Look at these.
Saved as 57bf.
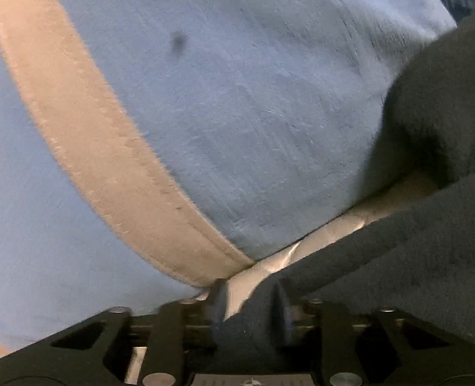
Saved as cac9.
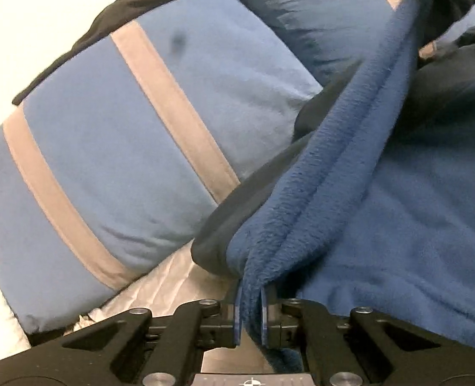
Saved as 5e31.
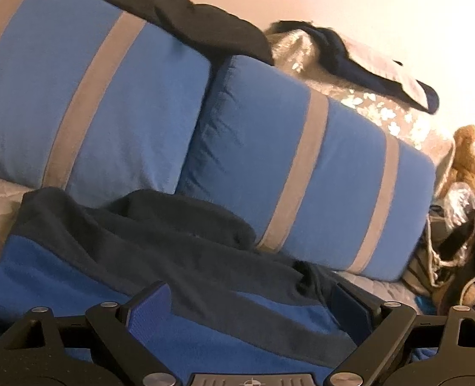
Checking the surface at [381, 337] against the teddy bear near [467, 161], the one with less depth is the surface at [381, 337].
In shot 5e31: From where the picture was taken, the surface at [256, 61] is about 20.9 inches away.
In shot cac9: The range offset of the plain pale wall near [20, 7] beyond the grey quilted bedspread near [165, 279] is 6.9 inches.
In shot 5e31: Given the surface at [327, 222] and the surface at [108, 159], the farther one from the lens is the surface at [327, 222].
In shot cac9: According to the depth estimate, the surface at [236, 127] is 15.4 inches from the camera.
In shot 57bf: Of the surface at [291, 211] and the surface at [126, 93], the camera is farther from the surface at [291, 211].
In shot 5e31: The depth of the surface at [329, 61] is 24.4 inches.
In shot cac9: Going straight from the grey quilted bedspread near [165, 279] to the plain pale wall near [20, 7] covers 30.7 inches.
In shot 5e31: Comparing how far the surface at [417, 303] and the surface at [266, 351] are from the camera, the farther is the surface at [417, 303].
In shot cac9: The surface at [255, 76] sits 15.4 inches from the camera.
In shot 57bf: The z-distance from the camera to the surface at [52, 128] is 6.1 inches.
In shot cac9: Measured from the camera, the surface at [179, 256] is 16.4 inches away.
